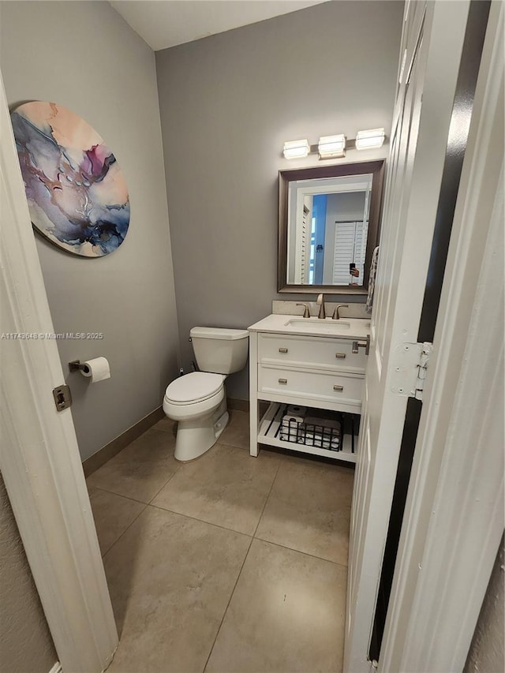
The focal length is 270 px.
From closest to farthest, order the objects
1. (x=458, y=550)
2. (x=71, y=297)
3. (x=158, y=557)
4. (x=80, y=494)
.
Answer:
(x=458, y=550), (x=80, y=494), (x=158, y=557), (x=71, y=297)

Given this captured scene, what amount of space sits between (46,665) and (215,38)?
304cm

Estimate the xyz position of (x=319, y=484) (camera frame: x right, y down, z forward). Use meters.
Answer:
(0.40, 0.87, 1.58)

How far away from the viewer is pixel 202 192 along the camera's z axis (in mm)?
2023

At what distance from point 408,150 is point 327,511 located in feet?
5.10

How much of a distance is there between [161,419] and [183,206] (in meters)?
1.72

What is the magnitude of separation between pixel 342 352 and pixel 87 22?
224 centimetres

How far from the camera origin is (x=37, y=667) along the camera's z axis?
72 centimetres

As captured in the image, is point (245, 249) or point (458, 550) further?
point (245, 249)

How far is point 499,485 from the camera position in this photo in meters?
0.35

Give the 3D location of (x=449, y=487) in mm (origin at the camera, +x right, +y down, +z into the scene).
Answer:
(297, 228, 406)

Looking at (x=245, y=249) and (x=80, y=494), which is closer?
(x=80, y=494)

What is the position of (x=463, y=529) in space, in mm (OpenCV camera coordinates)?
(312, 284, 398)

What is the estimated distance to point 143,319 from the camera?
6.51ft

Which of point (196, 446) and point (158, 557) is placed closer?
point (158, 557)

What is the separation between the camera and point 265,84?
173 centimetres

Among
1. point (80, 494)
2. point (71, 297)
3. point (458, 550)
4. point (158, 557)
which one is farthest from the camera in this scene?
point (71, 297)

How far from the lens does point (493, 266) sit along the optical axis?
1.09ft

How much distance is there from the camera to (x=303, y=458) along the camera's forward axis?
179 cm

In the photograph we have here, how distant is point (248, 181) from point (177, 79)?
33.9 inches

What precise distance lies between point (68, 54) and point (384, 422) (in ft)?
7.11

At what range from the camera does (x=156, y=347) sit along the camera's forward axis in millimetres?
2139

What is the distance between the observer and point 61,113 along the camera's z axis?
1.34 m
